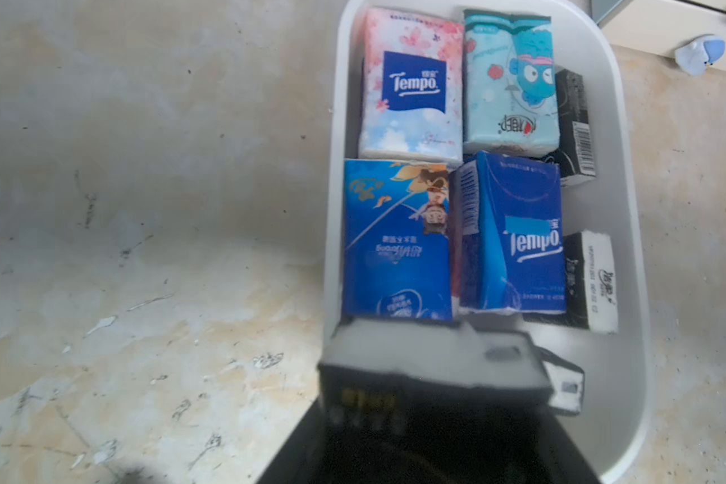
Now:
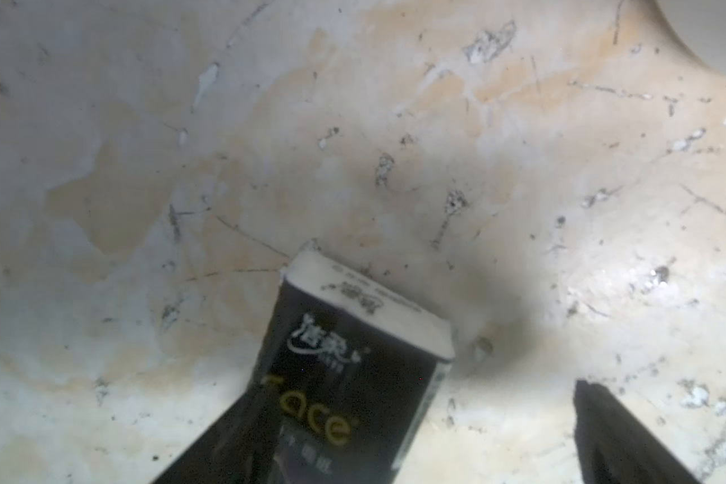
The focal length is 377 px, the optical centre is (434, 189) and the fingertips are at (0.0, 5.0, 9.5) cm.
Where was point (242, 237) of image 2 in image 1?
[65, 425]
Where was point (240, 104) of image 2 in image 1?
[116, 343]
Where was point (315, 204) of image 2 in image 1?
[128, 417]
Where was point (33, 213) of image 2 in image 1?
out of view
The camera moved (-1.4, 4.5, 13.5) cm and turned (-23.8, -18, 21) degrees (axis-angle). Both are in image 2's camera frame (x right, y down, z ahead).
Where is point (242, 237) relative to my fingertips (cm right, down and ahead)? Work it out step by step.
In image 1: (65, 425)
Lens distortion: small, but non-square pixels can throw off triangulation
Depth by eye ≈ 11.4 cm
Right of the camera = (x - centre x) · depth / focal length = (242 - 434) · 11.4 / 377 = -5.8 cm
Down from the camera = (y - centre y) · depth / focal length = (237 - 189) · 11.4 / 377 = 1.5 cm
Offset = (right, down, depth) - fingertips = (-5.8, 1.5, 11.4) - (0.0, 5.0, 9.5) = (-5.8, -3.5, 1.9) cm
Between the fingers? no
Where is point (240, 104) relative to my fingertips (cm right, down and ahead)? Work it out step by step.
In image 1: (116, 343)
Lens distortion: small, but non-square pixels can throw off triangulation
Depth by eye ≈ 10.8 cm
Right of the camera = (x - centre x) · depth / focal length = (240 - 434) · 10.8 / 377 = -5.6 cm
Down from the camera = (y - centre y) · depth / focal length = (104 - 189) · 10.8 / 377 = -2.4 cm
Offset = (right, down, depth) - fingertips = (-5.6, -2.4, 10.8) - (0.0, 5.0, 9.5) = (-5.6, -7.4, 1.3) cm
Between the fingers? no
